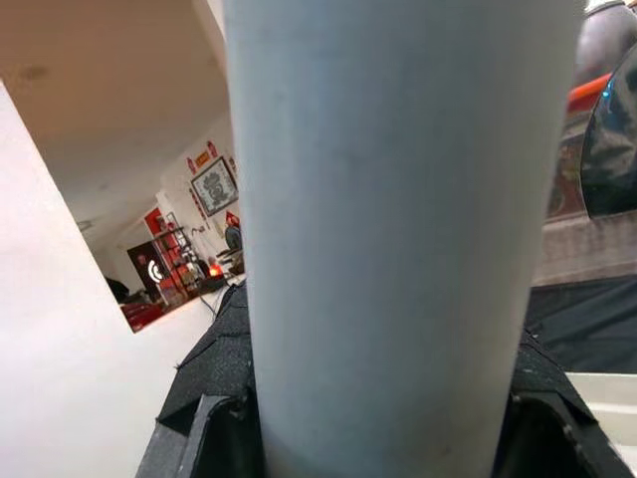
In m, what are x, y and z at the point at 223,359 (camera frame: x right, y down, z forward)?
(-0.016, 0.021, 0.067)

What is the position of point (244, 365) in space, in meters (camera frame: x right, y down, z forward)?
(-0.012, 0.021, 0.065)

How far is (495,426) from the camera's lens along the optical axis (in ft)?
0.206

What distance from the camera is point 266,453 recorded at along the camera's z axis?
62 millimetres

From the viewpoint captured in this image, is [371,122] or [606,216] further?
[606,216]

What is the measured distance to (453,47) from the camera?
1.71 inches

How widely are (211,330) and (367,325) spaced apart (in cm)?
3.6

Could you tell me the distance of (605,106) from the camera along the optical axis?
84.7 cm

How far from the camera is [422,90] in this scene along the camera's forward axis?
0.146ft

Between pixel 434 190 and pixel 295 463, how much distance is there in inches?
1.70

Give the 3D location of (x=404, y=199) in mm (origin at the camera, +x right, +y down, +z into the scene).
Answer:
(10, -4, 49)

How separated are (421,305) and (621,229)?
1026mm

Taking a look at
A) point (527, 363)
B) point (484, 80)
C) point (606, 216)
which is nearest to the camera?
point (484, 80)

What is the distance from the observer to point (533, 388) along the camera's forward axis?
0.065m

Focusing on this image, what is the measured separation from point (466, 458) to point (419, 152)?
0.046 metres

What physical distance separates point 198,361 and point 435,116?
0.173 ft

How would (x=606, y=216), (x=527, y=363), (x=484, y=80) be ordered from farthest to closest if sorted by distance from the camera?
(x=606, y=216), (x=527, y=363), (x=484, y=80)

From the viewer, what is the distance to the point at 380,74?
0.146ft

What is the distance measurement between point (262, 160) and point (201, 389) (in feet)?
0.119

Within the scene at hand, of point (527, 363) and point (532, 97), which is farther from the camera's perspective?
point (527, 363)

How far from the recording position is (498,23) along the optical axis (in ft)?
0.142

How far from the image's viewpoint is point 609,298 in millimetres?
584

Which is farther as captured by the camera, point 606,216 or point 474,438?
point 606,216
